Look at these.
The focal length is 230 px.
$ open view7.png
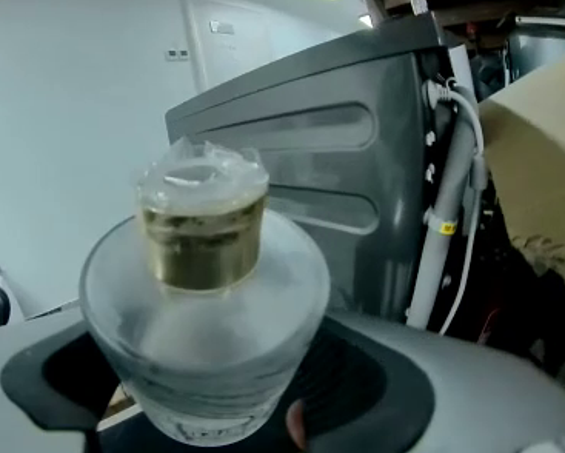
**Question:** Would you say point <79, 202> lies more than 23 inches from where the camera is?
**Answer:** Yes.

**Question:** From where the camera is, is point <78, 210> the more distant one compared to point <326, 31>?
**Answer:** No.

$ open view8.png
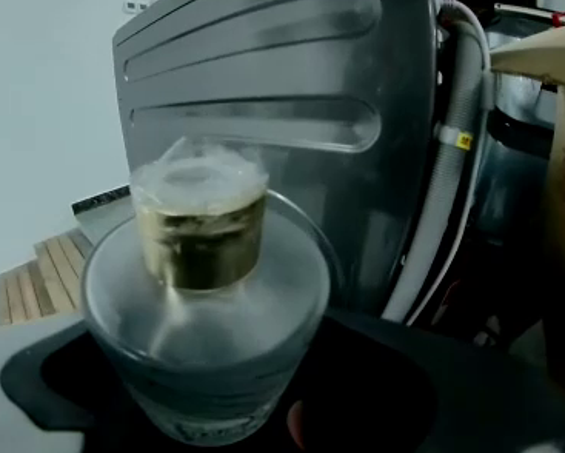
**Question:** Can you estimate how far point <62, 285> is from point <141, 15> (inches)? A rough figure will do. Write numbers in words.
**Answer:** Forty-nine inches.

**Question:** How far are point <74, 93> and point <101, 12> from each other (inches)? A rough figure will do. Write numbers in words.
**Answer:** Twenty-six inches.

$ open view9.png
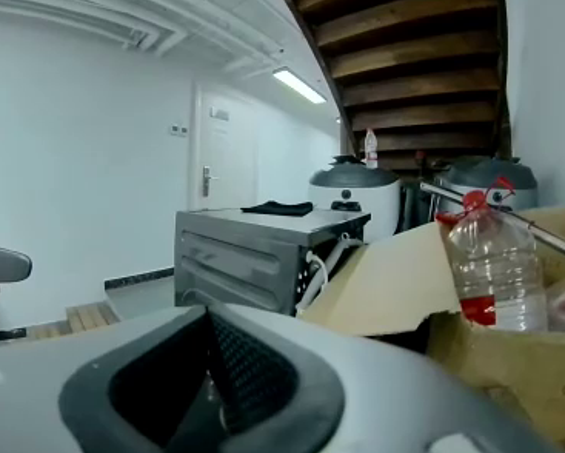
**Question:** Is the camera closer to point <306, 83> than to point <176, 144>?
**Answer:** No.

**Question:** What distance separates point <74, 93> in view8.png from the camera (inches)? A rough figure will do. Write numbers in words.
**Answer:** Thirty-seven inches.

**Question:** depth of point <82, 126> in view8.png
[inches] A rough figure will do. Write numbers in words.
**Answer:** Forty-two inches.

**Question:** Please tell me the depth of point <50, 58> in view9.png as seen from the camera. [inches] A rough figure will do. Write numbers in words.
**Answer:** Thirty-four inches.

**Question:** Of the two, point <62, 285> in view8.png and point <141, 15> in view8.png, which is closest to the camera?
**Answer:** Point <141, 15> in view8.png.

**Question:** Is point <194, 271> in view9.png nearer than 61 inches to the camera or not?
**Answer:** Yes.

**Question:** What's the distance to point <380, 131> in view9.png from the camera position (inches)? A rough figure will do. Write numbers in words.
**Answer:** Eighty-five inches.

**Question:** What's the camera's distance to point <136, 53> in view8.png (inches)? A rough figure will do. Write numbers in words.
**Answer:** Ten inches.

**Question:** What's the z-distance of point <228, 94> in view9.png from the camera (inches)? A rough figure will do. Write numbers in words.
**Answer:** One hundred inches.

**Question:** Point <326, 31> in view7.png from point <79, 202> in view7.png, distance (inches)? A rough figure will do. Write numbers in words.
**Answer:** One hundred sixty-five inches.

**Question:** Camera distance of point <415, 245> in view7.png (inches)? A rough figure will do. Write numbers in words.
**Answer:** Nine inches.

